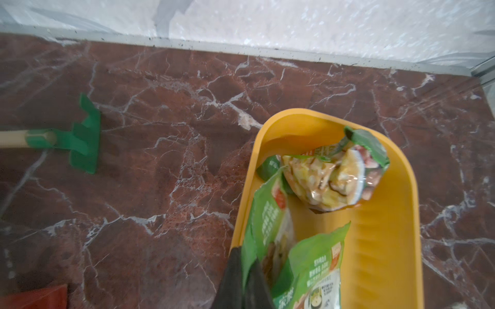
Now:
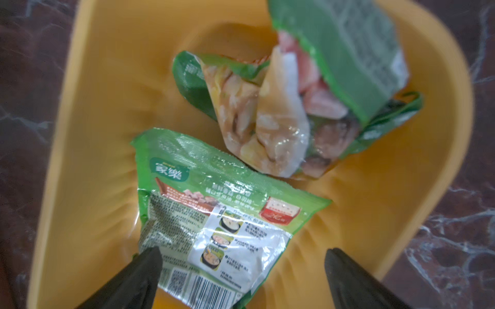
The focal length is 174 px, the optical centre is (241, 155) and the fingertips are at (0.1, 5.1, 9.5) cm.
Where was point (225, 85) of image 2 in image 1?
[311, 166]
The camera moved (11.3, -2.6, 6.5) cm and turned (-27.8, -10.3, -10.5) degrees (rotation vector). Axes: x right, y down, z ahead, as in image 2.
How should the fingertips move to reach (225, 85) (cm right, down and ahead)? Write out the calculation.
Same point in image 1: (311, 166)
Lens distortion: small
Without the rotation = (311, 166) rotated by (27.8, 10.3, 10.5) degrees = (363, 93)
Shift in x = 363 − 225 = 138 px
Pixels from centre = 363 − 241 = 122 px
Depth = (focal length × move right − pixels from centre × move ahead) / shift = (174 × 11.3 − 122 × 6.5) / 138 = (1966.2 − 793) / 138 = 1173.2 / 138 = 8.5 cm
Right of the camera ≈ -0.8 cm
Down from the camera ≈ -3.2 cm
Offset = (right, down, depth) − fingertips = (-0.8, -3.2, 8.5) − (0.1, 5.1, 9.5) = (-0.9, -8.3, -1.0) cm
If I closed now, would that point be between the fingertips? no
